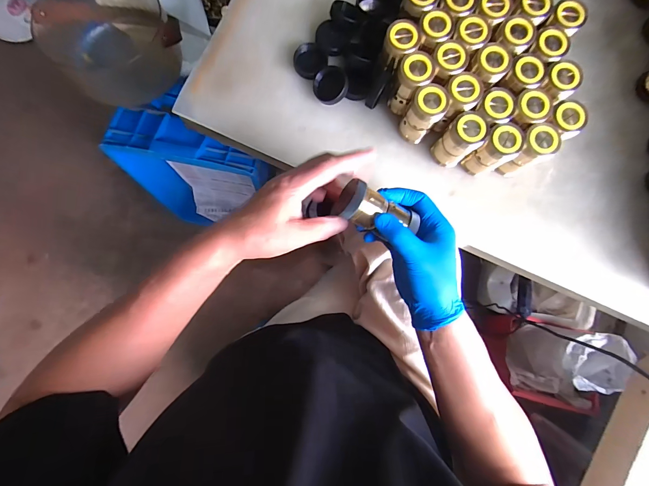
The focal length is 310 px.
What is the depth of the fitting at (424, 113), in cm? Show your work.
Endpoints: (439, 85), (409, 142)
Real size ≈ 8.0 cm
Size in pixels = √((439 − 409)² + (142 − 85)²) = 64 px
Depth = focal length × real size ÷ size in pixels = 310 × 8.0 ÷ 64 = 38.8 cm
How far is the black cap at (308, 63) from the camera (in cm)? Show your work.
Endpoints: (310, 42), (310, 80)
Real size ≈ 4.9 cm
Size in pixels = 80 − 42 = 38 px
Depth = focal length × real size ÷ size in pixels = 310 × 4.9 ÷ 38 = 40.0 cm
